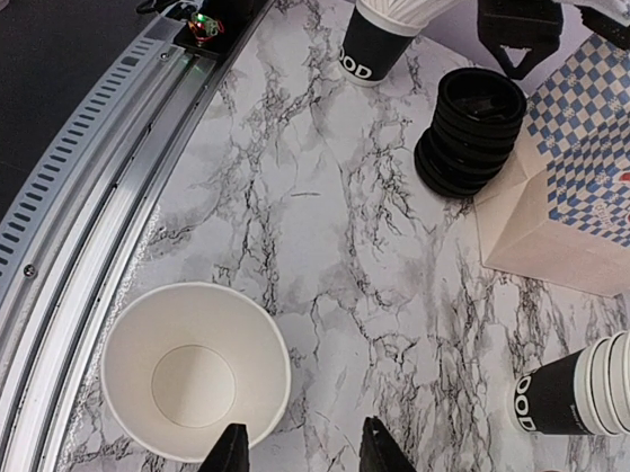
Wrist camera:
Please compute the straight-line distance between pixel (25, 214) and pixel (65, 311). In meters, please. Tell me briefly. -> As the crow flies, pixel (25, 214) to pixel (65, 311) is 0.097 metres.
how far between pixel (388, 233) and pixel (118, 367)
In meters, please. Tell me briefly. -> The distance separating pixel (388, 233) and pixel (118, 367) is roughly 0.273 metres.
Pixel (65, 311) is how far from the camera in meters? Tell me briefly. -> From the lens, pixel (65, 311) is about 0.249 metres away.
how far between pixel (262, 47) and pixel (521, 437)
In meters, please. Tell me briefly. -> Taking depth into account, pixel (262, 47) and pixel (521, 437) are 0.530 metres apart.
